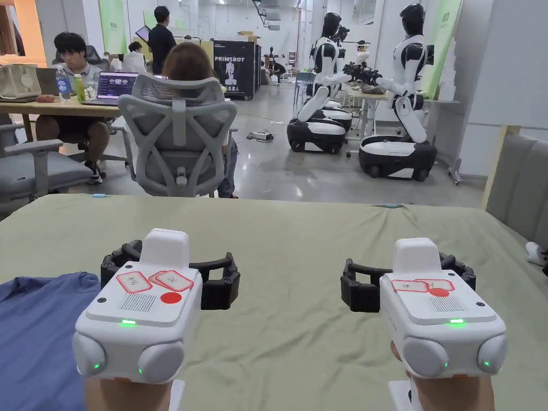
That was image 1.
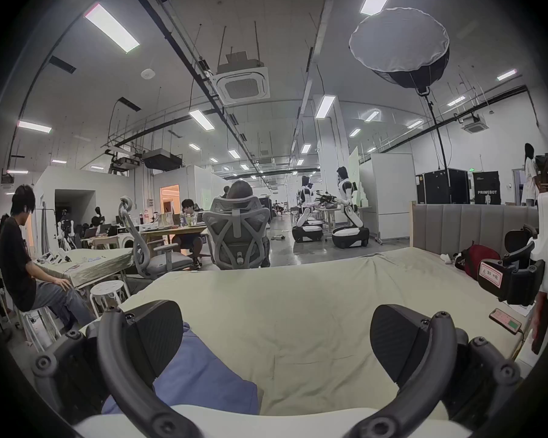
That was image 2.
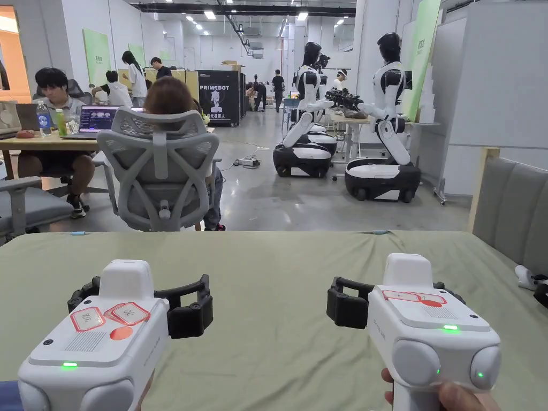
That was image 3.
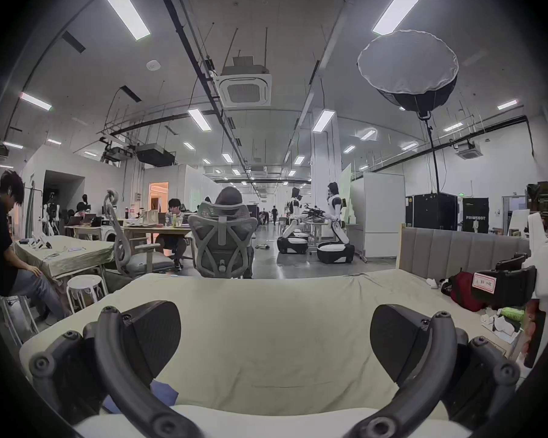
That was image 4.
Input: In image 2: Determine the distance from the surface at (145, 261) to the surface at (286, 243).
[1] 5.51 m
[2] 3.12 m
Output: [2]
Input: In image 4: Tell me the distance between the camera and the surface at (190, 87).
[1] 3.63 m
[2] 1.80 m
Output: [1]
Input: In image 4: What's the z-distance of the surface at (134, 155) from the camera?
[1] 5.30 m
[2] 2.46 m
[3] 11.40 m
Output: [1]
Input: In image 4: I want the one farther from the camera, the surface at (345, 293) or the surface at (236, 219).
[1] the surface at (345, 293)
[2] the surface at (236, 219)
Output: [2]
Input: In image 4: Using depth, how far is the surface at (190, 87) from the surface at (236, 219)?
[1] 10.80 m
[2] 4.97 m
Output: [2]
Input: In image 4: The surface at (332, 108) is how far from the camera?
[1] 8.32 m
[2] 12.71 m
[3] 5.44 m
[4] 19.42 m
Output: [3]
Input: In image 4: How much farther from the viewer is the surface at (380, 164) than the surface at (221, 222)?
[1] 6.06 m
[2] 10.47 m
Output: [1]
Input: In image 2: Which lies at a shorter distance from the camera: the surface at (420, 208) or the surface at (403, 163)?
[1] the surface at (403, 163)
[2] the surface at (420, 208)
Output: [2]
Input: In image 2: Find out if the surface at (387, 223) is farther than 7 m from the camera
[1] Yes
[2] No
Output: [2]
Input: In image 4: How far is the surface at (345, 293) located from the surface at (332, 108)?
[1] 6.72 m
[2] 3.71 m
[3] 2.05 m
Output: [1]
